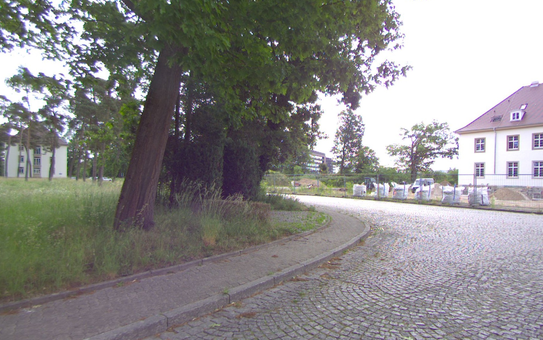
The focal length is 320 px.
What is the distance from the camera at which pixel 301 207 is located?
49.7ft

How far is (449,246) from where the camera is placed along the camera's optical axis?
7.41m

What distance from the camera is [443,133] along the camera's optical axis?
3005 inches

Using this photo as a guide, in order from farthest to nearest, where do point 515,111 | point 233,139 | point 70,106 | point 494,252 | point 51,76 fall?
1. point 70,106
2. point 515,111
3. point 233,139
4. point 494,252
5. point 51,76

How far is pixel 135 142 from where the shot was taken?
649cm

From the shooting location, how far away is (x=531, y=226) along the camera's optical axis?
10.6 m

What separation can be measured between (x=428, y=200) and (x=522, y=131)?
35.7m

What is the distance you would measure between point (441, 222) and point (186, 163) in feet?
30.3

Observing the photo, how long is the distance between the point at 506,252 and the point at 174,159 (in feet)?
31.0

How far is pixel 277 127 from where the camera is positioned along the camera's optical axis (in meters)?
18.1

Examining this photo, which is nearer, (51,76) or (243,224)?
(51,76)

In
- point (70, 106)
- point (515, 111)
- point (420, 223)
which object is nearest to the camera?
point (420, 223)

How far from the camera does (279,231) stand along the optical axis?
7941 millimetres

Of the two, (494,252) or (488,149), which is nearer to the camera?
(494,252)

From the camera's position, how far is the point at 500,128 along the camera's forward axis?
4916cm

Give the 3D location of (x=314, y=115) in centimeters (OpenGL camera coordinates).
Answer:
(288, 353, -2154)

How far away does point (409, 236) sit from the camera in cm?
870

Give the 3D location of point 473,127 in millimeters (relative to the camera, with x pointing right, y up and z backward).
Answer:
(31965, 6468, -51531)

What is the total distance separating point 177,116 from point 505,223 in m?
13.4

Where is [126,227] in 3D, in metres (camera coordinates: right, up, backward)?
(-2.57, -0.98, -5.51)

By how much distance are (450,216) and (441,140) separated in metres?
74.2

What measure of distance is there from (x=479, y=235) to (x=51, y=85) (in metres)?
11.1

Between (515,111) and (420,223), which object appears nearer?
(420,223)
